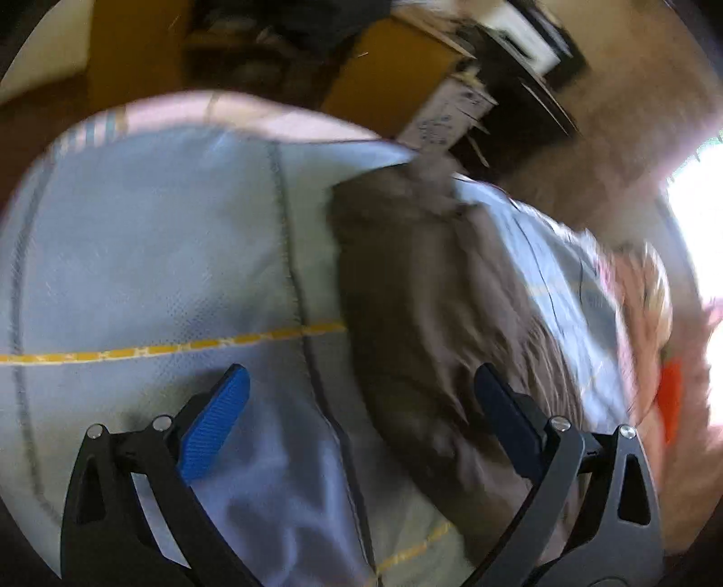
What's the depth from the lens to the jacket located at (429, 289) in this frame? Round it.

13 cm.

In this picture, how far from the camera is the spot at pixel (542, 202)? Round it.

Around 123 cm.

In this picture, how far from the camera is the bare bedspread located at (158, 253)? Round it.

I'd say 11 cm.

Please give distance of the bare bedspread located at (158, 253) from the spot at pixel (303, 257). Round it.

About 8 cm.

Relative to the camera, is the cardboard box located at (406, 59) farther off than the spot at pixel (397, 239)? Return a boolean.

true

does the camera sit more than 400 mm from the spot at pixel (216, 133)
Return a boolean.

false

